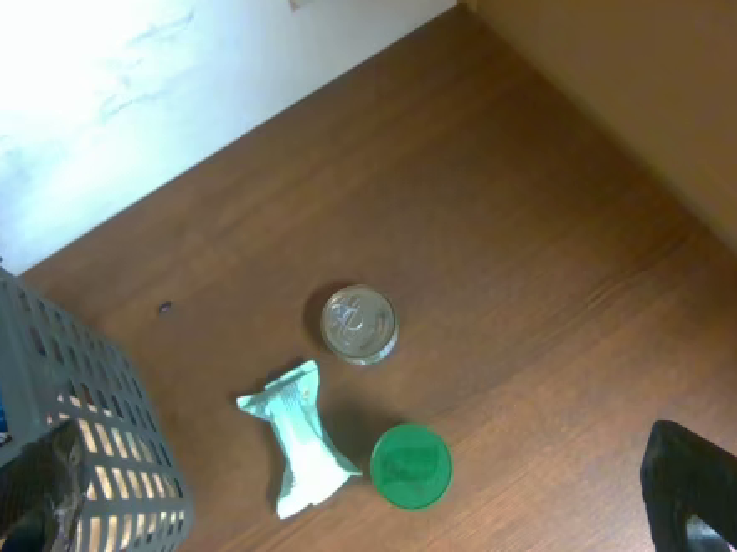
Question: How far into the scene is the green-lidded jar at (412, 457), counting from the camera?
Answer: around 43.6 cm

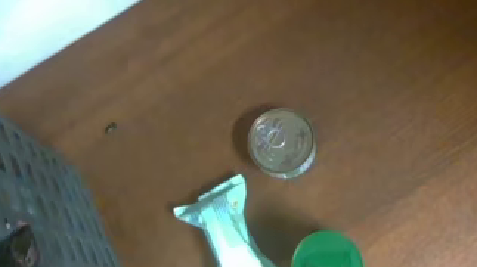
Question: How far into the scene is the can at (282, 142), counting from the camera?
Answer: around 53.8 cm

